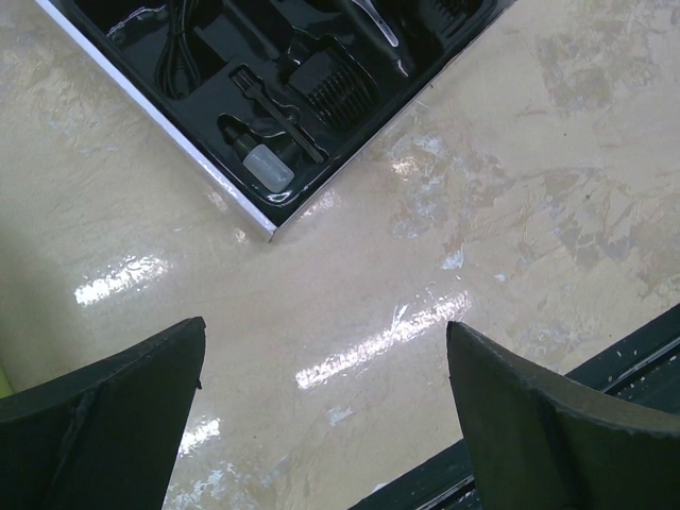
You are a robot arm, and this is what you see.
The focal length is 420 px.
Out of the comb at (340, 90) and the spot at (438, 214), the one further from the camera is the spot at (438, 214).
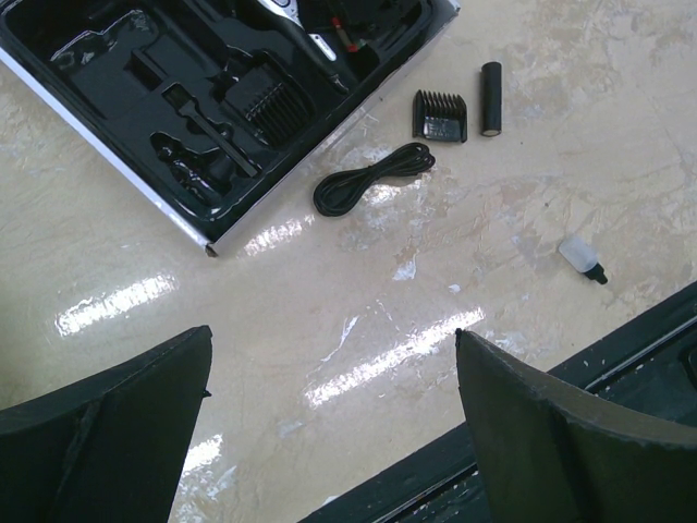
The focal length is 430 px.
Out of the black cylinder at (491, 98) and the black insert at (98, 65), the one further from the camera is the black cylinder.
